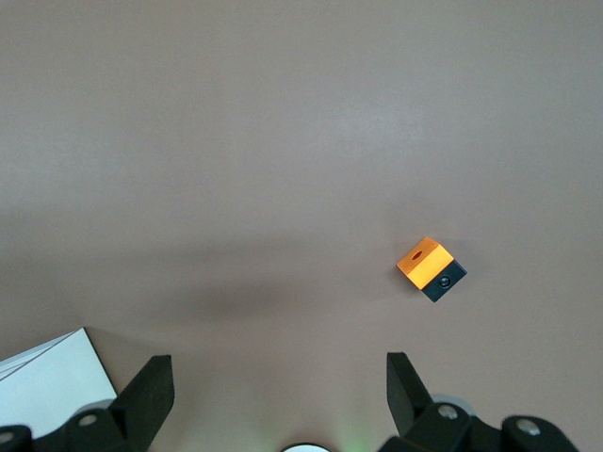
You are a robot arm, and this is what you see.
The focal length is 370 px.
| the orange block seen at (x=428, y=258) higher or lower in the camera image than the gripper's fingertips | higher |
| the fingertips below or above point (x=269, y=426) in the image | above |
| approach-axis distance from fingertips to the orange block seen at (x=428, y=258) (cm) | 39.8 |
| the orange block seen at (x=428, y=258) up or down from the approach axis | down |
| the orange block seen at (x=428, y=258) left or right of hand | right |
